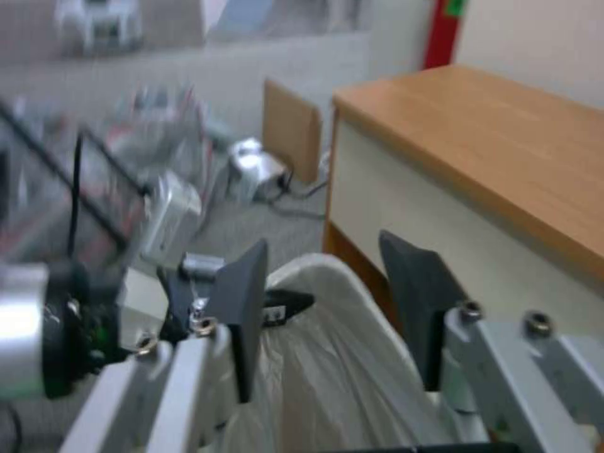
does the point at (588, 253) sit closer to the lens than the point at (425, 171) does
Yes

From where the camera is, is the point at (544, 144) the more distant one compared to the point at (270, 217)?
No

what is distance of the point at (518, 22) to the camera
Give it in metres.
About 0.537 meters

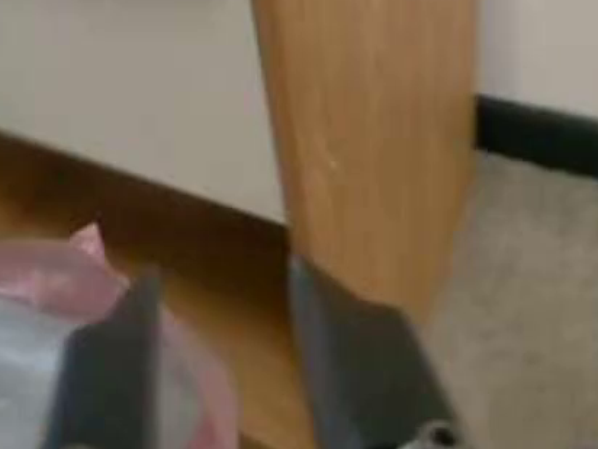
does the point at (389, 93) sit closer to the lens than the point at (23, 26) does
No

From where the camera is, is the point at (216, 180) the more distant one compared to the point at (486, 3)?
No

what is distance of the point at (470, 191) to the camera
Give it in metres.
About 0.767 meters

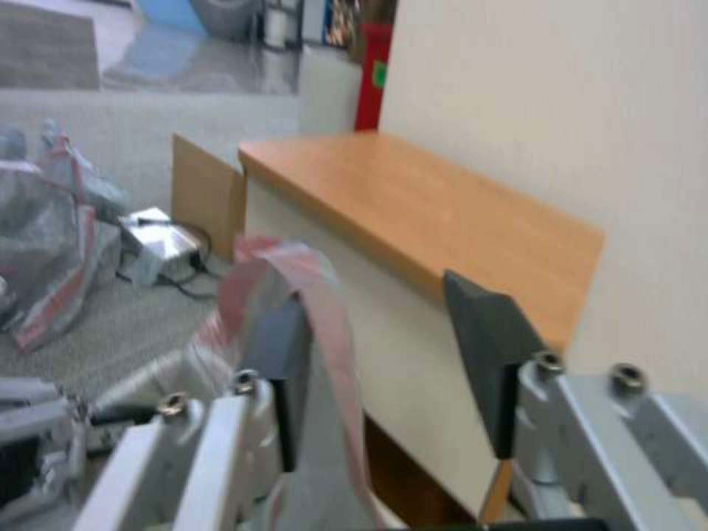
does the point at (344, 113) sit closer to the lens than the point at (417, 175) does
No

From where the camera is, is the point at (427, 144) the more distant one compared to the point at (690, 83)?
Yes

what is distance of the point at (452, 170) to the camera
Give it in metres.
About 0.598 meters

